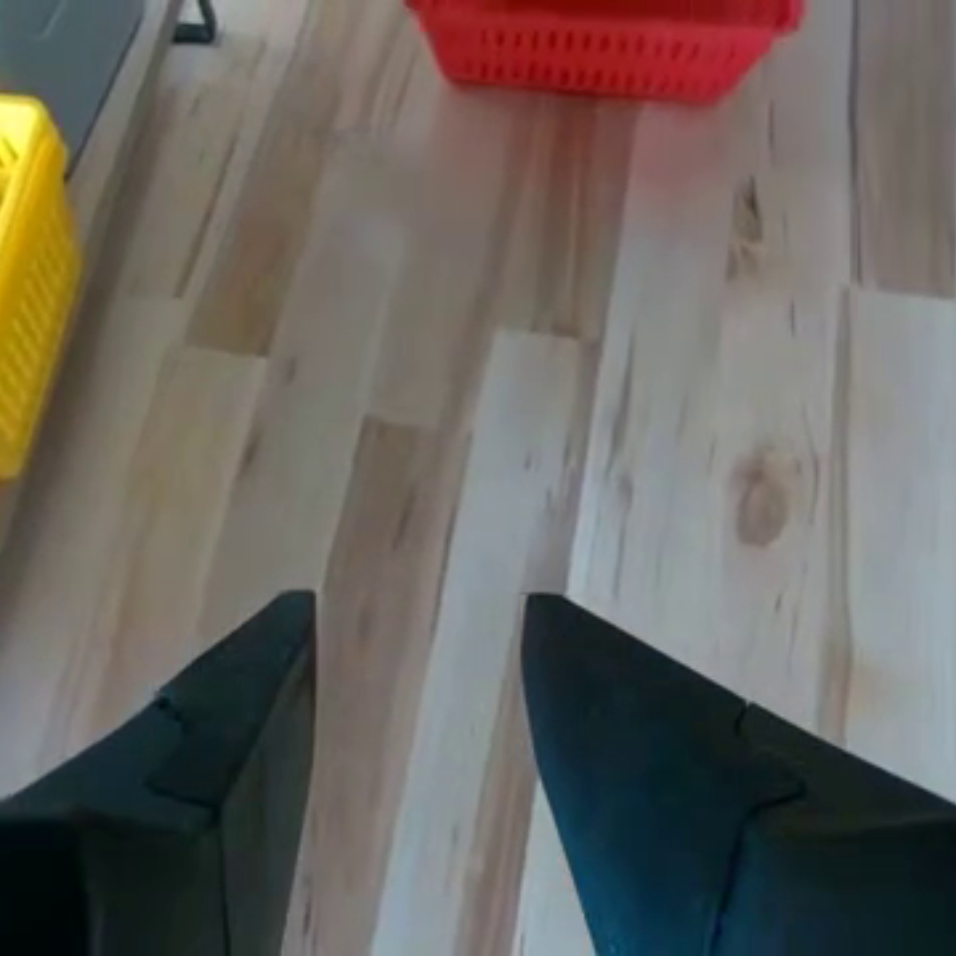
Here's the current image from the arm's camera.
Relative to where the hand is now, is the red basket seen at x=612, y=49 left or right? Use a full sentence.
Measured against the claw, the red basket seen at x=612, y=49 lies right.
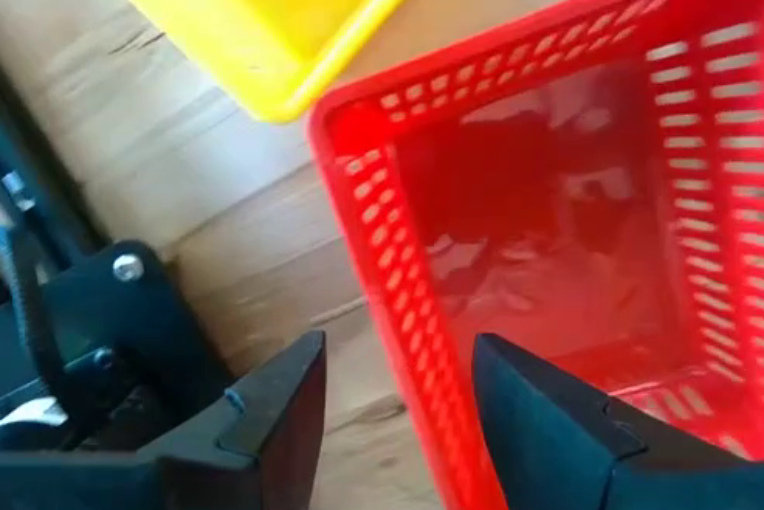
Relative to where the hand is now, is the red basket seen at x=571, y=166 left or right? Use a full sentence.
Measured against the claw, the red basket seen at x=571, y=166 lies right.
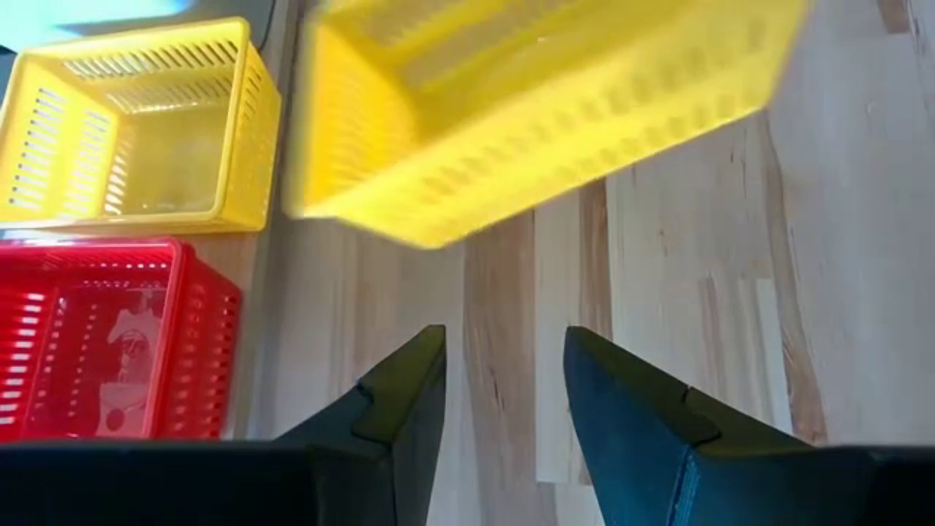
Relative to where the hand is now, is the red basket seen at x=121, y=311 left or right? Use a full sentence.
Measured against the claw, the red basket seen at x=121, y=311 lies left.
